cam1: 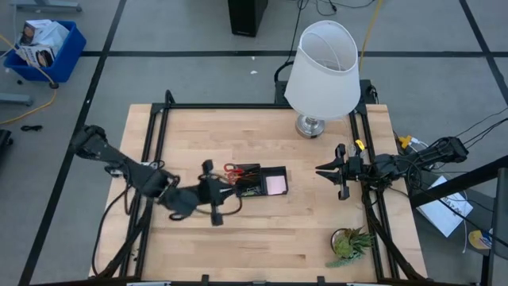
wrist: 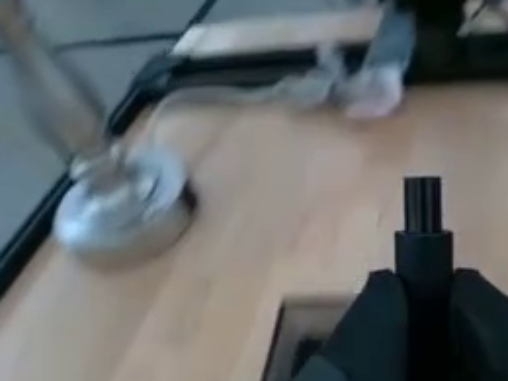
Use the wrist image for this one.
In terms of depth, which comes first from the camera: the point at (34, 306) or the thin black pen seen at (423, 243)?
the thin black pen seen at (423, 243)
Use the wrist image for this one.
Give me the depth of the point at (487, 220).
0.482 m
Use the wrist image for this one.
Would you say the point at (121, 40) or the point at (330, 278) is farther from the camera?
the point at (121, 40)
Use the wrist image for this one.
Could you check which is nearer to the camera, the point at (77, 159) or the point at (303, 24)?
the point at (77, 159)
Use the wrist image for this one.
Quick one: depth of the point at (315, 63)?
0.708 m
